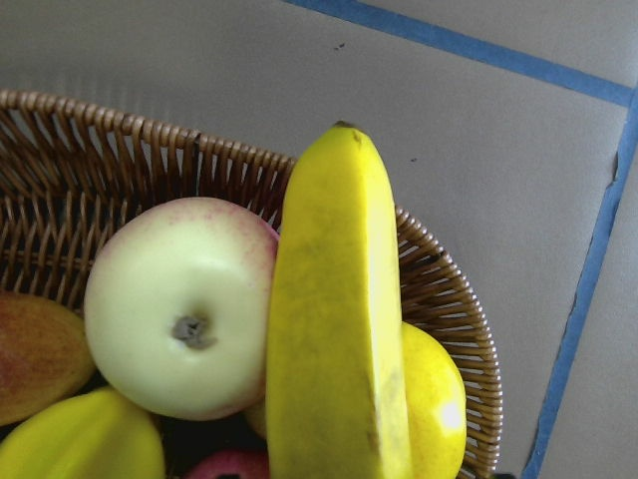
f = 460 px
Operator: does the point at [485, 458] sit further than 10 inches away from the lens
Reply YES or NO.
Robot: NO
Operator: does the point at [228, 212] sit further than 8.4 inches away from the lens
Reply YES or NO.
Robot: NO
Operator: does the point at [362, 146] sit further than 3 inches away from the lens
Reply YES or NO.
Robot: YES
Operator: does the point at [360, 415] sit further than 8 inches away from the lens
Reply YES or NO.
Robot: NO
